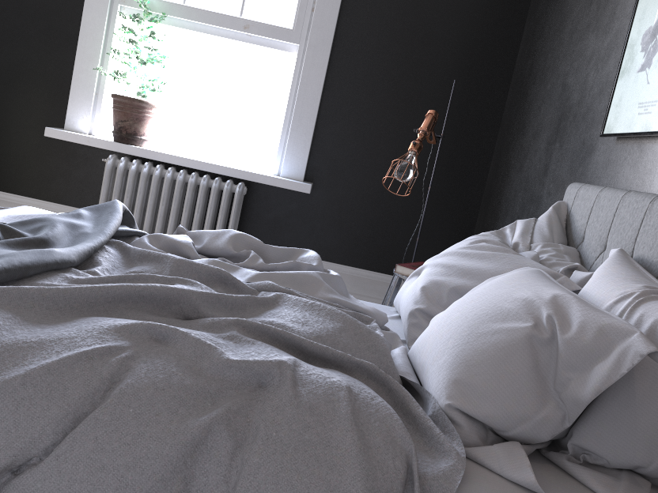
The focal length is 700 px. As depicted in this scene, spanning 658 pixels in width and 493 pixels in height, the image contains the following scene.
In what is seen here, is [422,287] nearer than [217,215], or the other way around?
[422,287]

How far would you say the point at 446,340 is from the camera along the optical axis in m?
1.87

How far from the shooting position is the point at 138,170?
518cm

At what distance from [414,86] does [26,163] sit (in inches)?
121

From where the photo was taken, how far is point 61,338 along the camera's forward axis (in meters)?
1.62

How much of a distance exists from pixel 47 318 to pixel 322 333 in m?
0.72

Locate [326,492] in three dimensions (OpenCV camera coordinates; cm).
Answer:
(-1, 49, 139)

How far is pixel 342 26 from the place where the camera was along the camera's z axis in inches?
209

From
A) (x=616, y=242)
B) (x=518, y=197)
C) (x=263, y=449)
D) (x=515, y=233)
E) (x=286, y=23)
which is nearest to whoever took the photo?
(x=263, y=449)

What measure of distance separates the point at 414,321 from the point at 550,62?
8.54 ft

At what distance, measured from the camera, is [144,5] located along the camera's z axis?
4981 mm

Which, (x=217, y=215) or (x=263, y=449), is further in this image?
(x=217, y=215)

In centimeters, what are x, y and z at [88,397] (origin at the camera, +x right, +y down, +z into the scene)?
(-51, 32, 148)

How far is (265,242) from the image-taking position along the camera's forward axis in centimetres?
554

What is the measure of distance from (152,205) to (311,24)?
1.78 m

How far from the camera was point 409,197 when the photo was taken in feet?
18.0

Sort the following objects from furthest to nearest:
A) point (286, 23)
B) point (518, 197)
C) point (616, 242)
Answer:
point (286, 23), point (518, 197), point (616, 242)

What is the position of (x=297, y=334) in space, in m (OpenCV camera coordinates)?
(-0.09, 0.24, 1.95)

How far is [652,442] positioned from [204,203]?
13.3ft

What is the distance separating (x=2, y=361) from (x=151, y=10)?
424 cm

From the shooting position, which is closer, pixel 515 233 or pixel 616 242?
pixel 616 242

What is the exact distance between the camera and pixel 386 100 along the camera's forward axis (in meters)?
5.37

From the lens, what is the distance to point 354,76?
535 centimetres
